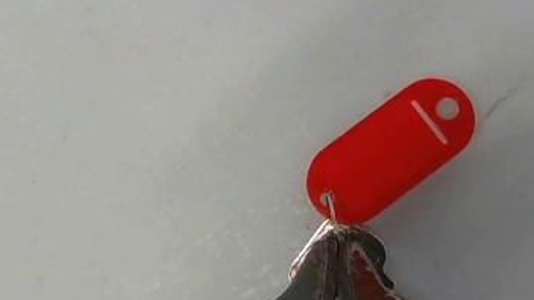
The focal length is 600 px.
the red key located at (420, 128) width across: 2 centimeters
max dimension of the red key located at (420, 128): 5 centimeters
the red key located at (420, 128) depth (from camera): 15 centimeters
